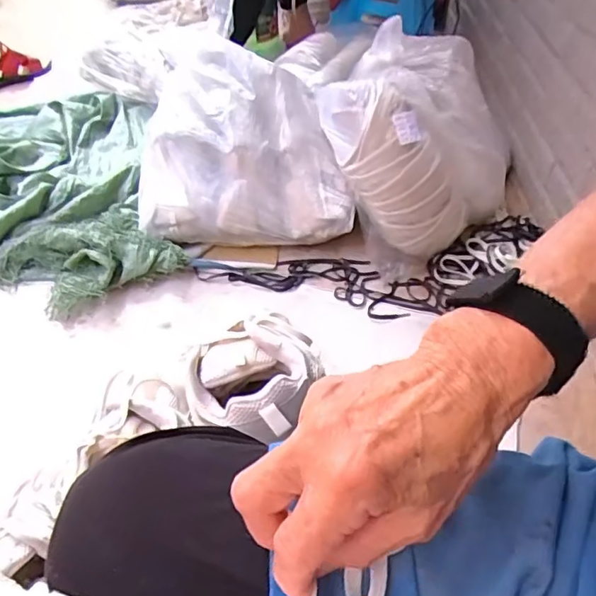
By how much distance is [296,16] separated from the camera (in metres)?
1.746

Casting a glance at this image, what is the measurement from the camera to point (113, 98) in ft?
4.727

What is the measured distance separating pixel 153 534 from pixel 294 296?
749 mm

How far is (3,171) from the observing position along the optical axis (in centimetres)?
121.6

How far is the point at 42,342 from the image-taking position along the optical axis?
926 mm

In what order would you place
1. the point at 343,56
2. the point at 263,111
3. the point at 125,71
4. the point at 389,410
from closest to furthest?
1. the point at 389,410
2. the point at 263,111
3. the point at 343,56
4. the point at 125,71

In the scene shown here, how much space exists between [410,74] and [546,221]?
411 millimetres

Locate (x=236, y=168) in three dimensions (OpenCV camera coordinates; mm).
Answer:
(-118, -246, 1026)

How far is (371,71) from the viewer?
40.14 inches

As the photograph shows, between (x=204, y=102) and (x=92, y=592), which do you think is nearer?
(x=92, y=592)

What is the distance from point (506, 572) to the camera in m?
0.253

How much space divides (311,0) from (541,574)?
2.157m

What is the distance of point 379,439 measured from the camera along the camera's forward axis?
8.25 inches

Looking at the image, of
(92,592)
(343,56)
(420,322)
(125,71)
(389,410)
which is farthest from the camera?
(125,71)

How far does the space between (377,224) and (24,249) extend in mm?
658

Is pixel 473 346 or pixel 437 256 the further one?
pixel 437 256

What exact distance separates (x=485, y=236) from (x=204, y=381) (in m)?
0.770

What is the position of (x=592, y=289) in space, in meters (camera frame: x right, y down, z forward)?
(0.132, -0.004, 0.242)

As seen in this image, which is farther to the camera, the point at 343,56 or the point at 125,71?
the point at 125,71

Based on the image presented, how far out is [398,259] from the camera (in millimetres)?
1016

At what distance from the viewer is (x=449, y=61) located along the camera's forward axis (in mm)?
1036

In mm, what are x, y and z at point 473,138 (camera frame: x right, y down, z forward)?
(323, -293, 992)

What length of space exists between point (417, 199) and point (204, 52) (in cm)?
53.9
